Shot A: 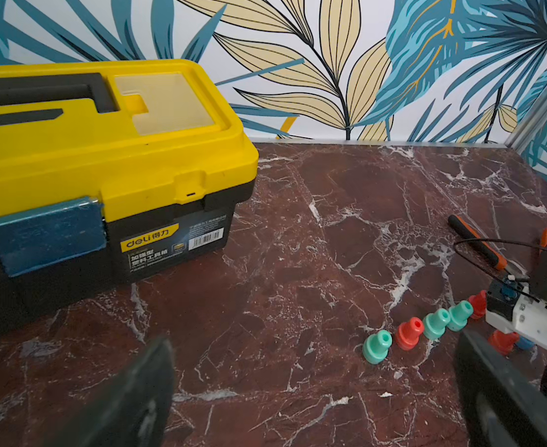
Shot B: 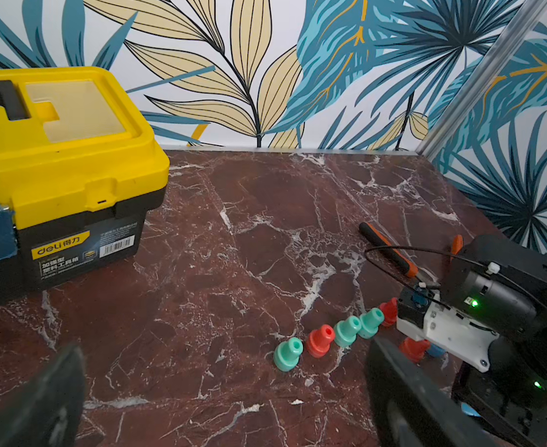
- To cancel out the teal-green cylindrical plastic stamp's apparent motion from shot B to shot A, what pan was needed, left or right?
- Right
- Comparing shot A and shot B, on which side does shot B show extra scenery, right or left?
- Right
